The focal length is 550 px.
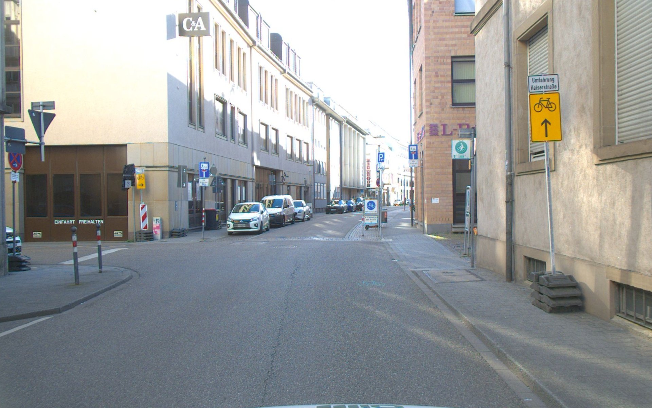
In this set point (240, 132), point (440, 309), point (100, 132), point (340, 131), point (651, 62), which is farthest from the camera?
point (340, 131)

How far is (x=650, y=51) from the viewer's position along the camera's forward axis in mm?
5922

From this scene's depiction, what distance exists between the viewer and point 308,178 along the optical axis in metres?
56.5

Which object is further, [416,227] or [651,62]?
[416,227]

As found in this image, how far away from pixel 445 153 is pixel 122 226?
47.7 feet

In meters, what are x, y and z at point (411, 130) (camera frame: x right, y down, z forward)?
(4.40, -3.67, 29.99)

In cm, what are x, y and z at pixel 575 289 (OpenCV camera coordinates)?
(314, 108, 703)

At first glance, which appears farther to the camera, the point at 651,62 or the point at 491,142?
the point at 491,142

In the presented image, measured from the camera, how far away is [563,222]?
7.79m

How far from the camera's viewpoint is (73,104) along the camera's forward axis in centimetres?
2411

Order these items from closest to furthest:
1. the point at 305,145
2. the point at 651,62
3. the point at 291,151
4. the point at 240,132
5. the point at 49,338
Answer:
the point at 651,62 → the point at 49,338 → the point at 240,132 → the point at 291,151 → the point at 305,145

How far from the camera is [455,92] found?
24.2m

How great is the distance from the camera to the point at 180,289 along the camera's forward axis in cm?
985

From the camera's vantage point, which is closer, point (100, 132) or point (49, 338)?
point (49, 338)

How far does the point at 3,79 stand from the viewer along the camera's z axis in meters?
12.4

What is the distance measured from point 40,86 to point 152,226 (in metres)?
7.67

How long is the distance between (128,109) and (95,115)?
58.3 inches

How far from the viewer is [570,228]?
24.9 feet

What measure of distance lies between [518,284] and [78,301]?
23.9 ft

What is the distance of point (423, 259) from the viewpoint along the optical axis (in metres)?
14.3

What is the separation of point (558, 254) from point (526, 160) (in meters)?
2.09

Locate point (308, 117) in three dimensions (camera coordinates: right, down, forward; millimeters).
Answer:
(-2360, -8310, 57265)

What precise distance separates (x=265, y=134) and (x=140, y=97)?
19133mm
